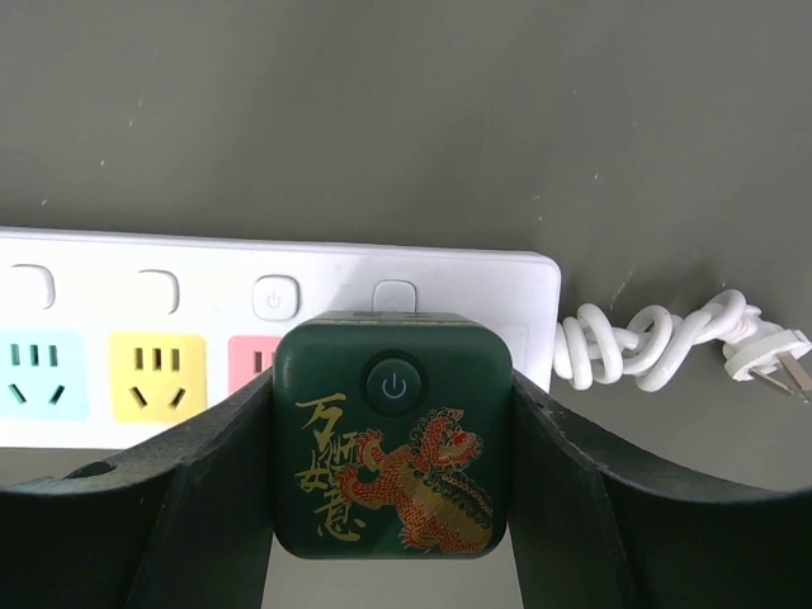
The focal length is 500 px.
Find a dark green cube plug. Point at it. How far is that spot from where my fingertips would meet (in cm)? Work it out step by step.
Where the fingertips would meet: at (393, 376), depth ≈ 14.9 cm
Dark green cube plug: at (393, 400), depth ≈ 11.3 cm
Forward = object depth − fingertip depth = 11.3 − 14.9 = -3.6 cm
Right of the fingertips ≈ 0.1 cm
Down from the fingertips ≈ 0.1 cm
Distance = √(forward² + right² + down²) = √((-3.6)² + 0.1² + 0.1²) = 3.6 cm
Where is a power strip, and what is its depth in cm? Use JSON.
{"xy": [128, 333], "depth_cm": 16.9}
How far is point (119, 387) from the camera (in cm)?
17.2
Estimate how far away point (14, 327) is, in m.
0.166
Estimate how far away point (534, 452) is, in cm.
10.2
